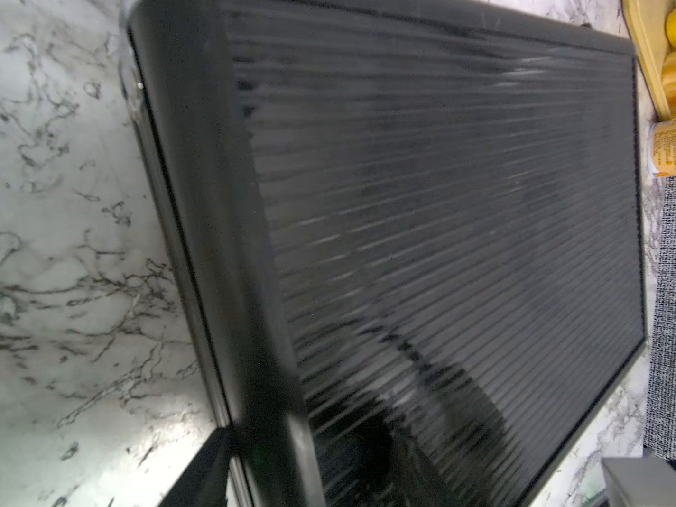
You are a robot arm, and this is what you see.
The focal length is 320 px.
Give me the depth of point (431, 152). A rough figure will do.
Approx. 103 mm.
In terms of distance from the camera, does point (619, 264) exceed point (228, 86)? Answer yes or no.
Yes.
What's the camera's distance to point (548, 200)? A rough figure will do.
Approx. 150 mm.
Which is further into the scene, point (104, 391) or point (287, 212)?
Point (104, 391).
